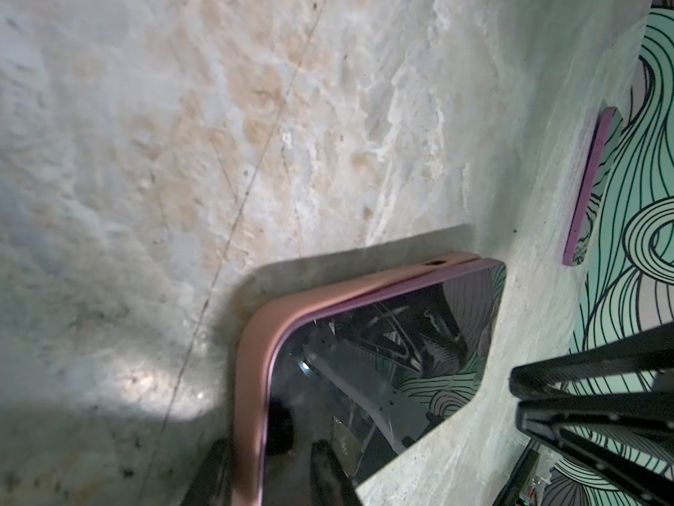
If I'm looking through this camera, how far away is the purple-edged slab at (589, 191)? approx. 0.399 meters
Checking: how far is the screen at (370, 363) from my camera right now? approx. 0.114 meters
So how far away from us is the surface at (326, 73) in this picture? approx. 0.096 meters
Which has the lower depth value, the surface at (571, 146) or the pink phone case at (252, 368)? the pink phone case at (252, 368)
